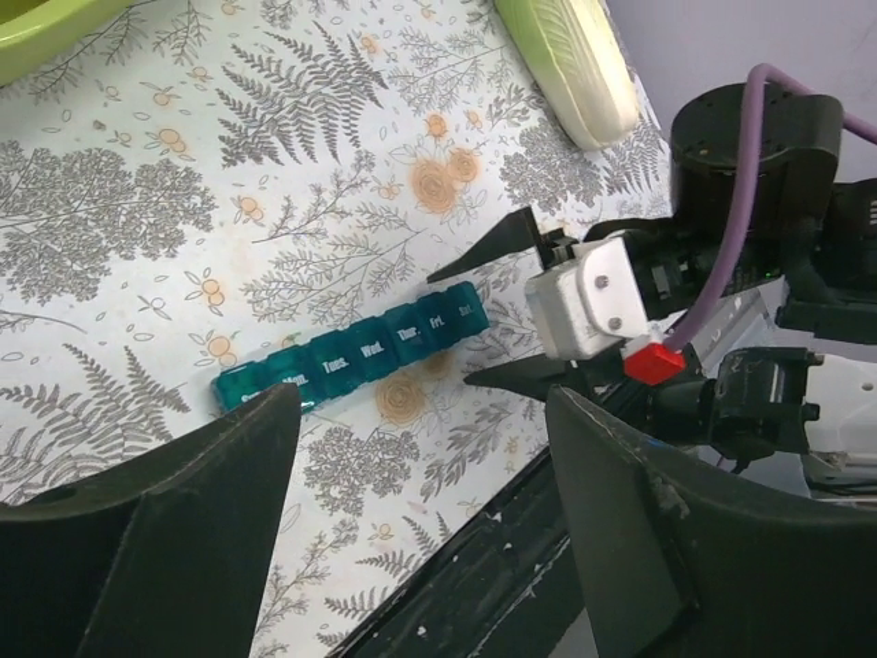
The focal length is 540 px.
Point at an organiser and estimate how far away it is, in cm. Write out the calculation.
Position in the image: (339, 362)
Opposite edges: (341, 330), (361, 384)
Span in the image = √((361 - 341)² + (384 - 330)²) = 58 px
Real span ≈ 3.7 cm
Distance from the camera = focal length · real span / span in the image = 540 · 3.7 / 58 = 34.4 cm
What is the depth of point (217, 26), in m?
0.35
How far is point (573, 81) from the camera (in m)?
0.49
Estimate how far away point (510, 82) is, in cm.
50.8
